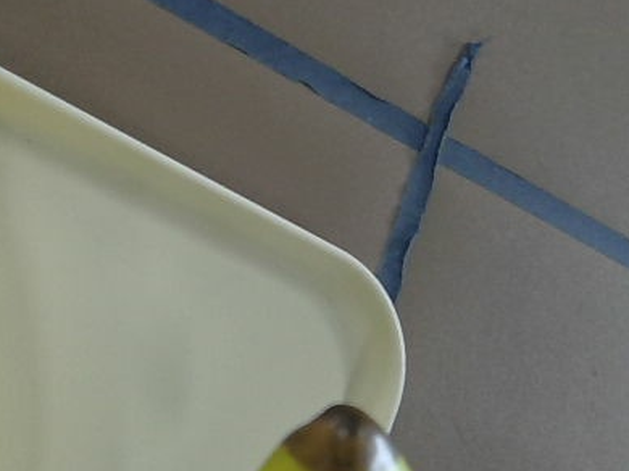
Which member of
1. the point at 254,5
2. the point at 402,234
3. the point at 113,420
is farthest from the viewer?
the point at 402,234

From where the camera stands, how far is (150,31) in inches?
7.99

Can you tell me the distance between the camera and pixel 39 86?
0.616ft

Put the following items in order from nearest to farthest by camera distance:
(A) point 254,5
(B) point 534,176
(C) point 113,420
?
(C) point 113,420 < (A) point 254,5 < (B) point 534,176

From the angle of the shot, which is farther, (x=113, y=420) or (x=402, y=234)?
(x=402, y=234)

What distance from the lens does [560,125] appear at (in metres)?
0.272

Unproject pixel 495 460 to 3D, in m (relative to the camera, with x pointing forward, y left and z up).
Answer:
(0.252, -0.059, -0.074)

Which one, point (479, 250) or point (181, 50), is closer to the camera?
point (181, 50)

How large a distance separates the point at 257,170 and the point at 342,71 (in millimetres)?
43

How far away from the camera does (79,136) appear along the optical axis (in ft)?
0.611

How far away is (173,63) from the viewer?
0.205 m

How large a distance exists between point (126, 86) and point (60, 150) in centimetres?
2.7

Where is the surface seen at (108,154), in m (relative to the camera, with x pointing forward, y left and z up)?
(0.190, 0.053, 0.021)

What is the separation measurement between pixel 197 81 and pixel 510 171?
0.113m

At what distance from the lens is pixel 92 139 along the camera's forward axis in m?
0.187

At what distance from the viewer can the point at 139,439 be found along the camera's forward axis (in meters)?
0.193

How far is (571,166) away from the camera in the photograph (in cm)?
27.3

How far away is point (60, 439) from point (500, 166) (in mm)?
164

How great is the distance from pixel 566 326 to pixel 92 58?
7.14 inches

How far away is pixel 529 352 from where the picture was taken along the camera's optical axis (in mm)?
261

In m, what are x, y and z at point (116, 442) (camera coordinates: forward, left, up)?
(0.190, 0.051, -0.054)

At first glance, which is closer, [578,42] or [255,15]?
[255,15]
